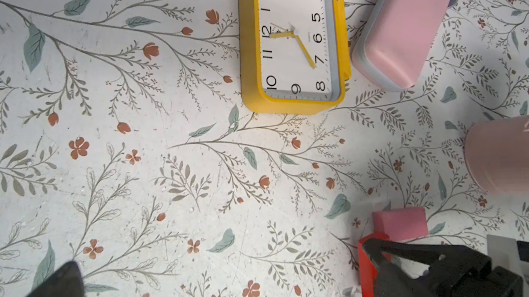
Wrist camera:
Sideways distance, fingertips to the small rectangular building block seen at (403, 225)? Use centimeters.

Roughly 18.5 centimeters right.

How far must the end effector move forward until its tips are level with the small rectangular building block seen at (403, 225)? Use centimeters.

Still 17.0 centimeters.

is the gripper right of the pink pen pot seen at (527, 155)
True or false?

False.

Can you tell how far the pink pen pot seen at (527, 155) is from the camera? Use centimeters.

Roughly 32.2 centimeters.

